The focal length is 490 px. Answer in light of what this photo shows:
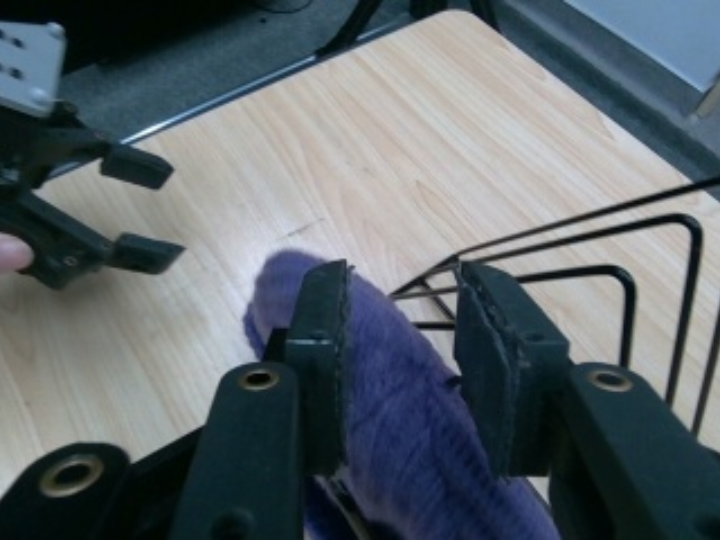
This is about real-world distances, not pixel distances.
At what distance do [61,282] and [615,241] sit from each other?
35.3cm

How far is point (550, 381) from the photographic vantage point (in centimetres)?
7.3

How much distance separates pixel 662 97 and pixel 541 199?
1.19m

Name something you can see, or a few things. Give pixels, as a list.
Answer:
- cloth [403, 428]

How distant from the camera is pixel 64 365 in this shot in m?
0.30

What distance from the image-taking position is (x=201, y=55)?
1360mm

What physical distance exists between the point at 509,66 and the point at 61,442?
0.45m

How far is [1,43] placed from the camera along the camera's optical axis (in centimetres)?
20.6

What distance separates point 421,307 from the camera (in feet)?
1.07

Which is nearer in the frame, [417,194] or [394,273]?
[394,273]

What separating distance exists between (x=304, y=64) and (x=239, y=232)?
113.8 centimetres

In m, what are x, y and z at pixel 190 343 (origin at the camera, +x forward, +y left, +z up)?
(0.312, 0.108, -0.047)

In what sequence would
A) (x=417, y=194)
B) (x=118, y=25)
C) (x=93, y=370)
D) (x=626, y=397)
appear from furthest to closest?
(x=118, y=25) > (x=417, y=194) > (x=93, y=370) > (x=626, y=397)

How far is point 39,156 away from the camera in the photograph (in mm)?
256

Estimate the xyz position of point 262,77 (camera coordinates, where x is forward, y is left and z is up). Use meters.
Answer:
(1.318, 0.264, 0.520)

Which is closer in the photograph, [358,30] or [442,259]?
[442,259]

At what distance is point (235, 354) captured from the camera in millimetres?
308

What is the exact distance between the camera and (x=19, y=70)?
0.21 metres
